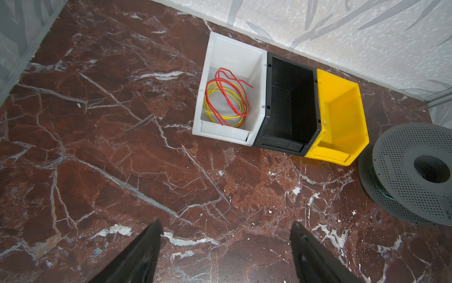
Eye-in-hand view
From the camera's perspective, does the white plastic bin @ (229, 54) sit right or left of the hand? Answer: Right.
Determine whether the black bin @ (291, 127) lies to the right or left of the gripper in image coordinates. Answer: Right.
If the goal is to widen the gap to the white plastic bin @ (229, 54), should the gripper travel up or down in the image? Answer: Down.
